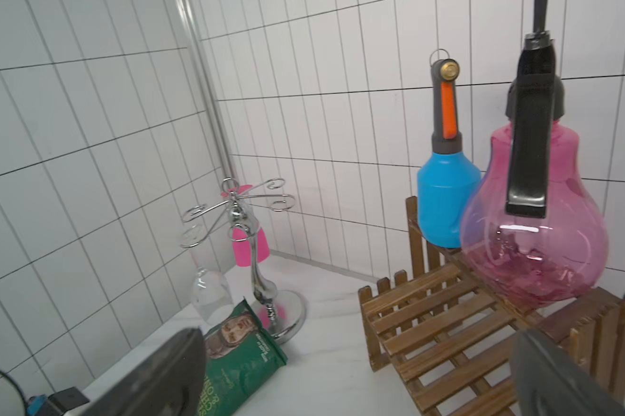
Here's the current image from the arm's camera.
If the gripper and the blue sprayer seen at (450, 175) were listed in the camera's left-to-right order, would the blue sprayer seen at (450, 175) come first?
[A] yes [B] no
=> B
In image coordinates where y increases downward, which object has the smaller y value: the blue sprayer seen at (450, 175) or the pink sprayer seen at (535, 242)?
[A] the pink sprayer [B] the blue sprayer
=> B
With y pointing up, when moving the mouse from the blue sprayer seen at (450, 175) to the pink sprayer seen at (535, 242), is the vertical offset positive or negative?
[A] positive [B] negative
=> B
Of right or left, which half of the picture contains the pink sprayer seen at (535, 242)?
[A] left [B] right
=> B
